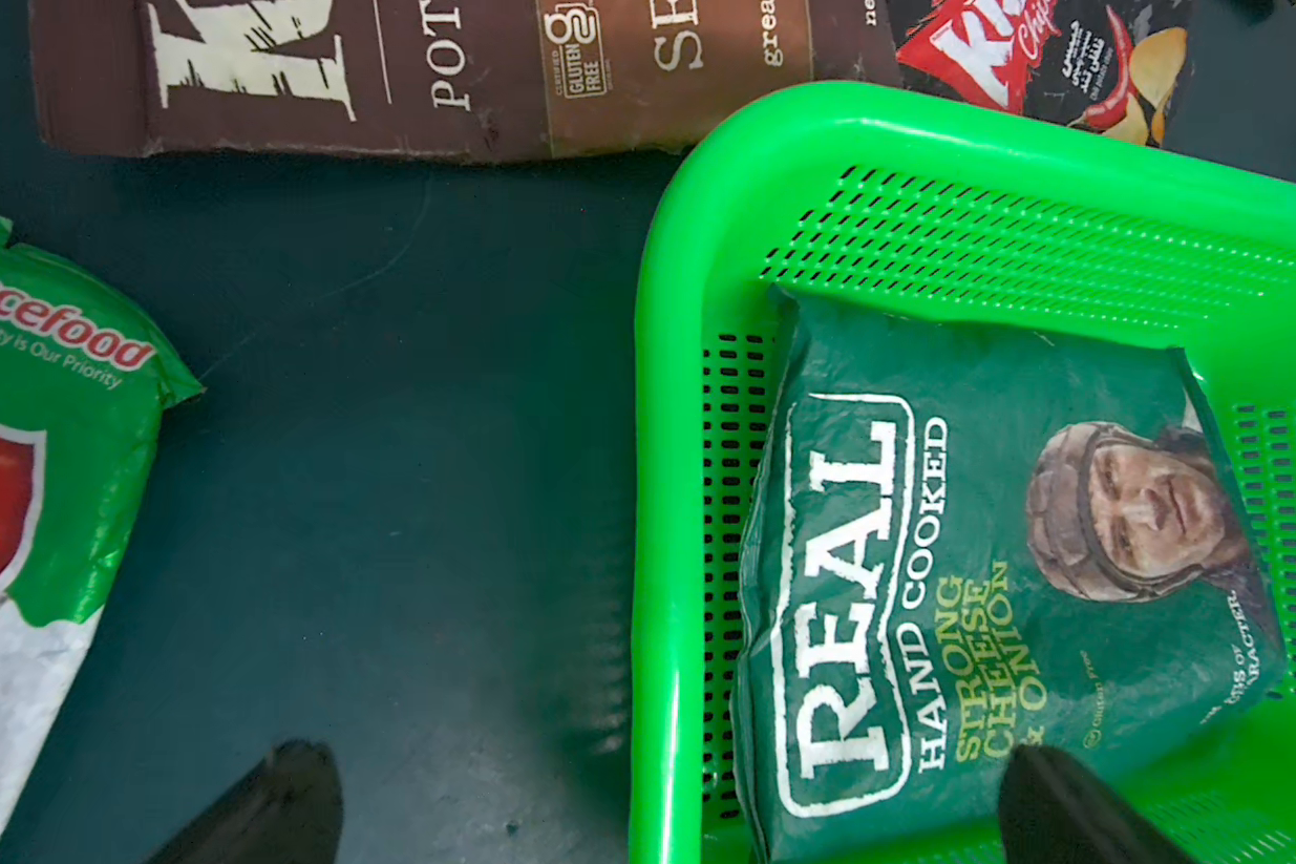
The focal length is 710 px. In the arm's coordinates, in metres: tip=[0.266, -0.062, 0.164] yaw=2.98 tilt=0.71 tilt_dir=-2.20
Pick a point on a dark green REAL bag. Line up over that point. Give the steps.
Dark green REAL bag: at (1007, 575)
Spot straight below the gripper: (506, 618)
Error right in the image ≈ 0.188 m
Error up in the image ≈ 0.008 m
Image right, in the arm's axes = (cos(yaw), sin(yaw)) = (cos(2.98), sin(2.98)) = (-0.987, 0.161)
Image up, in the arm's axes = (-sin(yaw), cos(yaw)) = (-0.161, -0.987)
Move = error right × image right + error up × image up = 0.188 × (-0.987, 0.161) + 0.008 × (-0.161, -0.987) = (-0.187, 0.022) m
New position = tip + move = (0.266, -0.062) + (-0.187, 0.022) = (0.079, -0.040) m
Distance to move = √((-0.187)² + 0.022²) = 0.188 m
Lined up already (within 0.02 m)? 0.188 ≥ 0.02, so no
